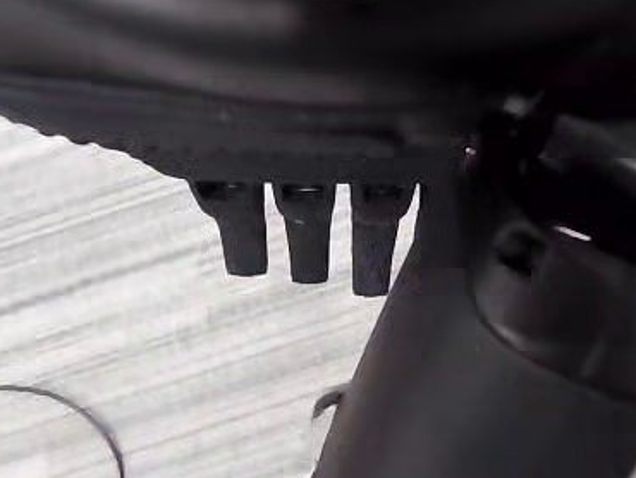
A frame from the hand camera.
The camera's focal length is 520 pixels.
Who is nearer to the camera, the spot at pixel [210, 470] or the spot at pixel [430, 317]?
Answer: spot at pixel [430, 317]
Who is nearer to the camera, the spot at pixel [391, 81] or the spot at pixel [203, 387]?
Answer: spot at pixel [391, 81]
Who is nearer to the camera, the spot at pixel [454, 406] or the spot at pixel [291, 184]?
Answer: spot at pixel [454, 406]
Give the depth of the spot at pixel [214, 165] relative to the camera. Give it in millimeters.
Answer: 85
What's the as-the-crow-flies distance from the spot at pixel [454, 406] to the spot at pixel [430, 317], in millimeters?
Answer: 13
